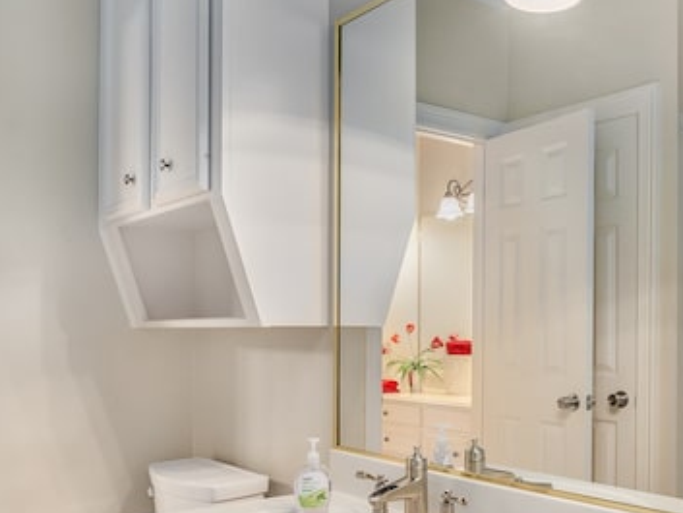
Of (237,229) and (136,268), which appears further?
(136,268)

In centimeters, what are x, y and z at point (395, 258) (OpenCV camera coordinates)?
(13, 1, 182)

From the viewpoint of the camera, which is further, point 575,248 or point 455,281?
point 455,281

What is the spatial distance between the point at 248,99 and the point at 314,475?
2.96 feet

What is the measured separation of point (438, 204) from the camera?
1.69 meters

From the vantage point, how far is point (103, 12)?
2.51 m

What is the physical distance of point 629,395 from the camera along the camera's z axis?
50.0 inches

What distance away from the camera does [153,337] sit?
8.44 feet

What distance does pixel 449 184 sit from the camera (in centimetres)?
166

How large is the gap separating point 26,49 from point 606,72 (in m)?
1.80

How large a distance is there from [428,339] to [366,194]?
41 cm

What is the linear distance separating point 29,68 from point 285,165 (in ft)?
3.33

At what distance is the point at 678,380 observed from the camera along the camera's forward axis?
120 cm

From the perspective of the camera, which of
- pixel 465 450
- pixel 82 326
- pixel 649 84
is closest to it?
pixel 649 84

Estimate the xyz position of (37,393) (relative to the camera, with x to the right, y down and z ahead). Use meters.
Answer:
(-0.94, 0.43, 2.33)

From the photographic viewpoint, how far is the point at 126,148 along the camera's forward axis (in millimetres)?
2282

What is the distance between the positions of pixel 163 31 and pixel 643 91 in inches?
51.8

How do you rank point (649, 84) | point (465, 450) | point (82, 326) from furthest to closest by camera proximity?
point (82, 326), point (465, 450), point (649, 84)

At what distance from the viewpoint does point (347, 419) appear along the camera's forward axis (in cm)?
192

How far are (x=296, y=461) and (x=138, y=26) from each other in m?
1.33

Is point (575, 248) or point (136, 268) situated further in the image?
point (136, 268)

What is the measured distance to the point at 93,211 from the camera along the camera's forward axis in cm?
248

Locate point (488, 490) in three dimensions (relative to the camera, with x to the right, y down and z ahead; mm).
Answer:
(291, 463, 1447)
